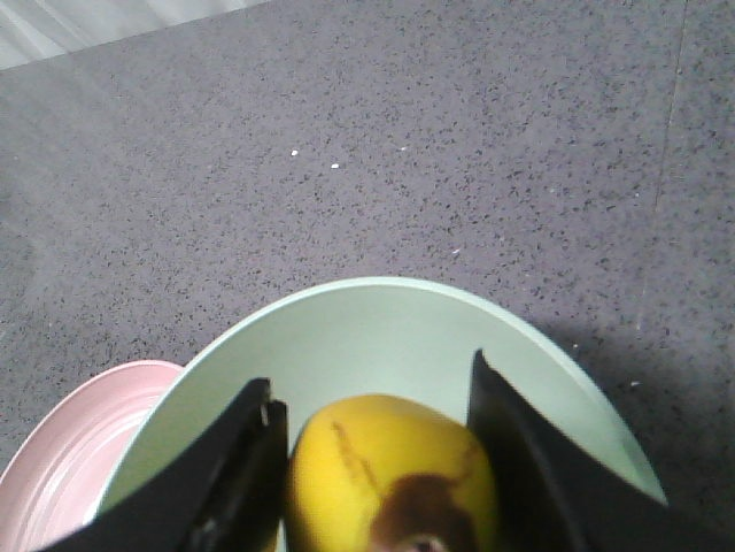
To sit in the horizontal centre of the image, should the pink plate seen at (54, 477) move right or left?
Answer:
right
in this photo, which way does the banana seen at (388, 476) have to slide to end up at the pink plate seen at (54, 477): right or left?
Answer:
left
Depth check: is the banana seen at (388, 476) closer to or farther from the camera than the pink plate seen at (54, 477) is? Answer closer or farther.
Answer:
closer
